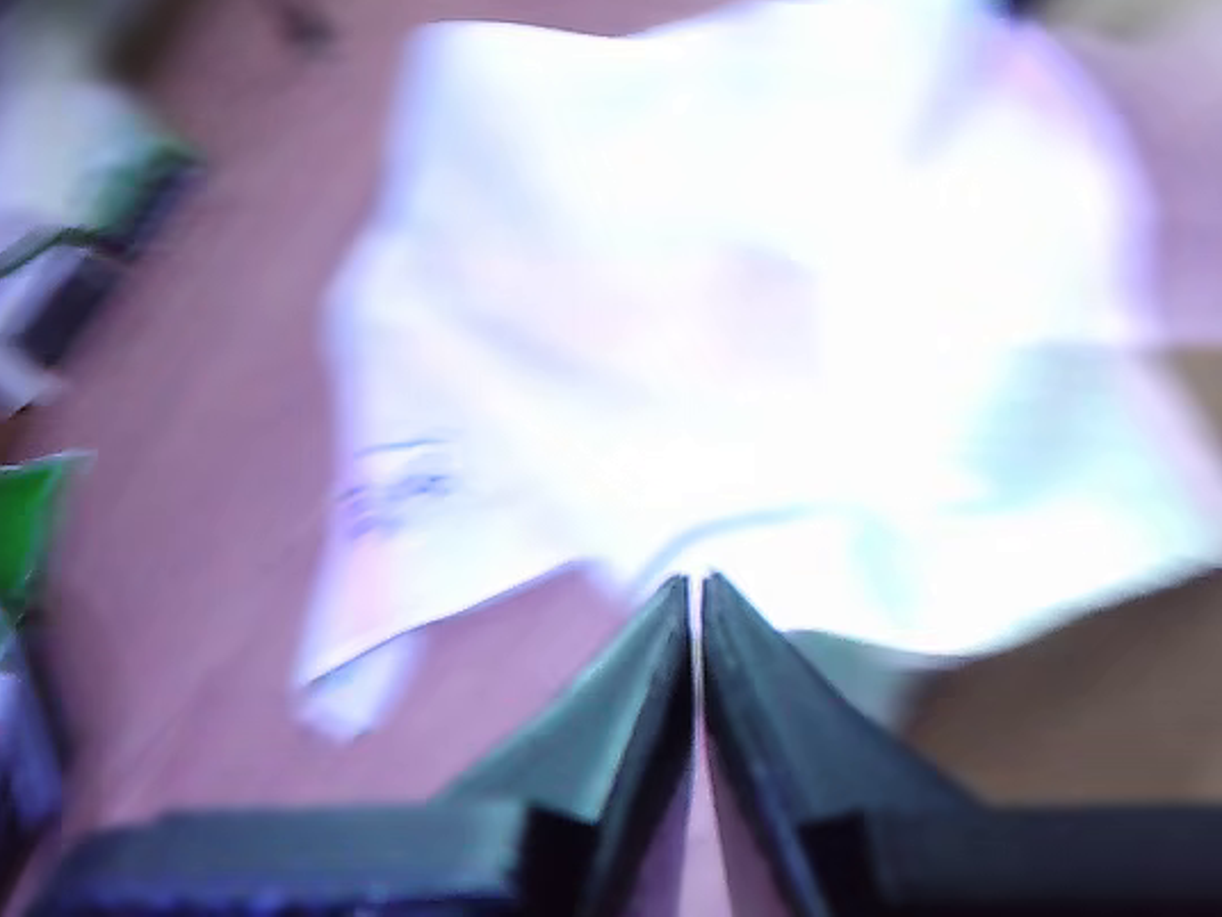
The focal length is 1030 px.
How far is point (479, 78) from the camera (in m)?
0.403
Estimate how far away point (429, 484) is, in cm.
36.0
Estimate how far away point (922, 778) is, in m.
0.082
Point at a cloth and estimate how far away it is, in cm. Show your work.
Location: (753, 290)
Endpoints: (339, 492), (1135, 176)
Span in pixels = √((1135 − 339)² + (492 − 176)²) = 856 px
Real span ≈ 28.2 cm
Distance = focal length × real span / span in pixels = 1030 × 28.2 / 856 = 33.9 cm
